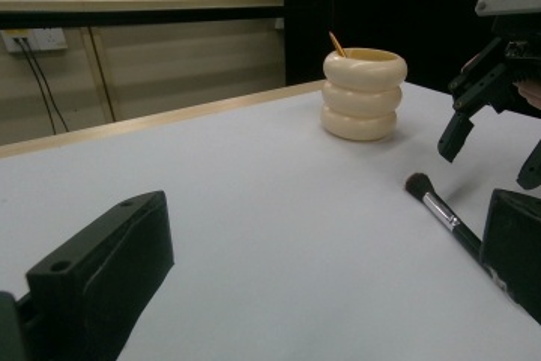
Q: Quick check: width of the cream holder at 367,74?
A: about 10 centimetres
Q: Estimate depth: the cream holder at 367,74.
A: about 37 centimetres
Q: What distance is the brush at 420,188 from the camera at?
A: about 31 centimetres
